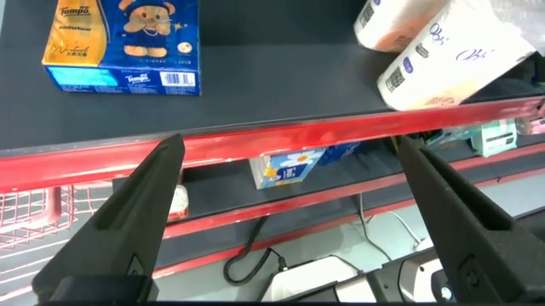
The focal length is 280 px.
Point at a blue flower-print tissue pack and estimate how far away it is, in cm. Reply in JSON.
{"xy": [281, 169], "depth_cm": 67.6}
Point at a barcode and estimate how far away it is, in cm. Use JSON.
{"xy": [173, 79], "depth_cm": 33.4}
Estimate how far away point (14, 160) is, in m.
0.295
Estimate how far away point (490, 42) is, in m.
0.329
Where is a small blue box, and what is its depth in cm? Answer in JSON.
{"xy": [122, 49], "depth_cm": 31.8}
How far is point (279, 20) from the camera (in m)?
0.473
